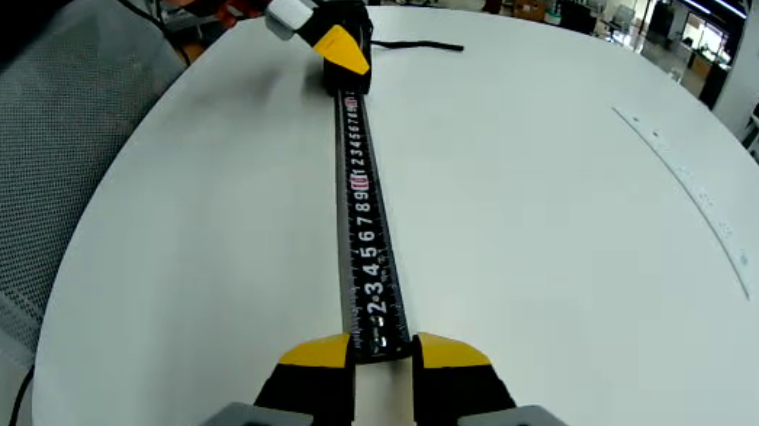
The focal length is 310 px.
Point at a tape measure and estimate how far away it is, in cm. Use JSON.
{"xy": [380, 336], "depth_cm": 11.3}
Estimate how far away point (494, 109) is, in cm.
26.9
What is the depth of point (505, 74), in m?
0.334
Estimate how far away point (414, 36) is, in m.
0.412
